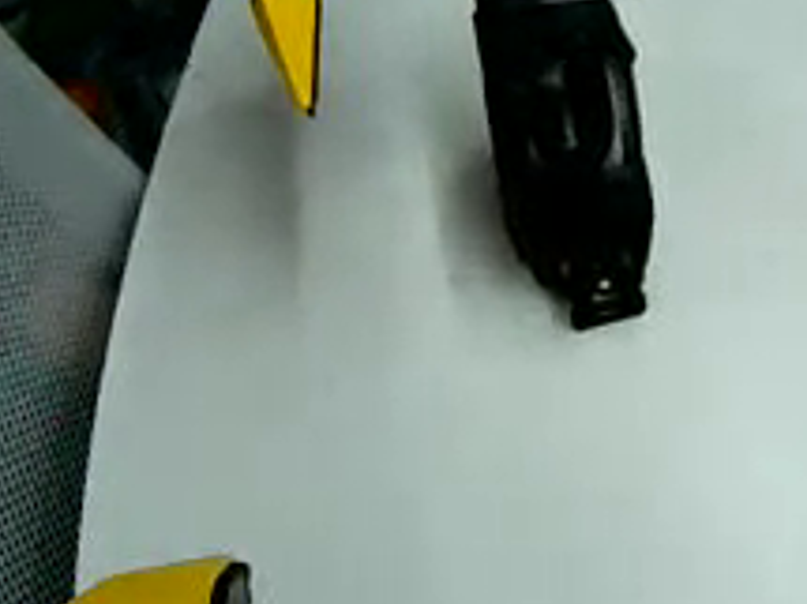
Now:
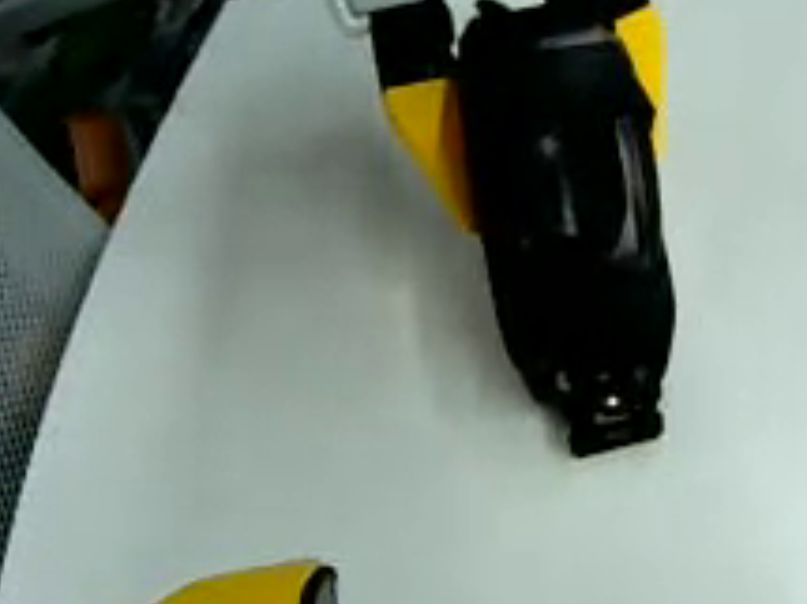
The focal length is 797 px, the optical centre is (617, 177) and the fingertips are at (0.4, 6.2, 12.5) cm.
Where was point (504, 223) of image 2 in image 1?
[513, 137]
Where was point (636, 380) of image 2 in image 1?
[623, 265]
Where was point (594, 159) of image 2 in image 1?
[589, 89]
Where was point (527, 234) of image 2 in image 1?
[534, 146]
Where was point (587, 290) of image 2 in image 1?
[583, 194]
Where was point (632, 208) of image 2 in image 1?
[619, 129]
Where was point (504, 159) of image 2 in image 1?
[512, 88]
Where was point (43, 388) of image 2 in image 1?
[102, 326]
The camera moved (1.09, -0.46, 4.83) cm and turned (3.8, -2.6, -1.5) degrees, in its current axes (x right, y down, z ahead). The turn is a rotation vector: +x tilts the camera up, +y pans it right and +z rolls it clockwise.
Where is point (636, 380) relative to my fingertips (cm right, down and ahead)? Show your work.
Same point in image 1: (623, 265)
Lens distortion: too large to triangulate
Depth ~ 19.9 cm
Right of the camera = (x - centre x) * depth / focal length = (636 - 617) * 19.9 / 797 = 0.5 cm
Down from the camera = (y - centre y) * depth / focal length = (380 - 177) * 19.9 / 797 = 5.1 cm
From the fingertips = (right, down, depth) - fingertips = (0.5, 5.1, 19.9) - (0.4, 6.2, 12.5) = (0.1, -1.1, 7.4) cm
Is that point where the fingertips would close? no
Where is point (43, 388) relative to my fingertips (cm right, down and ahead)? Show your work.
Same point in image 1: (102, 326)
Lens distortion: too large to triangulate
Depth ~ 24.4 cm
Right of the camera ~ -22.4 cm
Down from the camera ~ 8.2 cm
From the fingertips = (right, down, depth) - fingertips = (-22.4, 8.2, 24.4) - (0.4, 6.2, 12.5) = (-22.8, 2.0, 11.9) cm
Is that point where the fingertips would close? no
